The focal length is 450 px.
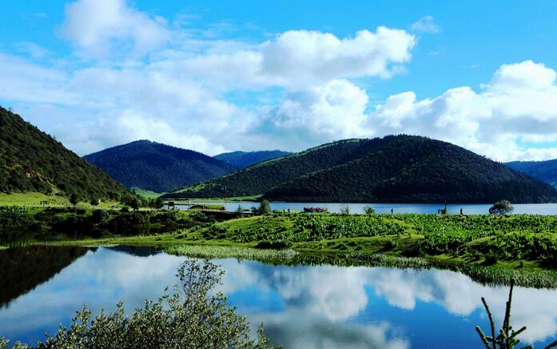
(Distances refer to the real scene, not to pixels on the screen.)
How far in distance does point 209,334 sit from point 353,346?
59.9 ft

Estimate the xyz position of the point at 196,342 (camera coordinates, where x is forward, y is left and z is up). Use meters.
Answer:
(17.78, 3.24, -6.62)

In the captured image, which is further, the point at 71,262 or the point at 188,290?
the point at 71,262

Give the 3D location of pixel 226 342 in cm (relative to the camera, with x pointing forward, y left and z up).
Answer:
(1877, 216, -695)

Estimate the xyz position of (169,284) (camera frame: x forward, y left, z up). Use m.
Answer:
(53.31, 12.92, -12.97)

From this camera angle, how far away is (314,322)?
3978 cm

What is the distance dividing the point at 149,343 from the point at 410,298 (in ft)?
121

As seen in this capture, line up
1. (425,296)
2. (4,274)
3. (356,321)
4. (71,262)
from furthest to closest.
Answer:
(71,262) > (4,274) > (425,296) > (356,321)

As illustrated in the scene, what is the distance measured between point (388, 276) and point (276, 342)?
3048cm

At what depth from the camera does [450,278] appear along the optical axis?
58531 mm

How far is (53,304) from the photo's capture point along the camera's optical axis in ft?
151

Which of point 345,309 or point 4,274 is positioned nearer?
point 345,309

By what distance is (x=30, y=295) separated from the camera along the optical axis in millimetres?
50156

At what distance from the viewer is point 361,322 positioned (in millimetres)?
39469

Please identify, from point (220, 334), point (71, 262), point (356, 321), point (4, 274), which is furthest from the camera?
point (71, 262)

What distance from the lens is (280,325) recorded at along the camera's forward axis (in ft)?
126

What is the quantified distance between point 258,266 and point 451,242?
1324 inches

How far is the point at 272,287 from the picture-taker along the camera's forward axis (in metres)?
53.8

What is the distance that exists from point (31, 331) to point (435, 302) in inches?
1497

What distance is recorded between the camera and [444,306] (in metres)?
45.1

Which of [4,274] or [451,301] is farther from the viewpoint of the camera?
[4,274]

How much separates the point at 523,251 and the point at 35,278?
6823 centimetres

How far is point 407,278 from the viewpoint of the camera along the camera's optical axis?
192 ft
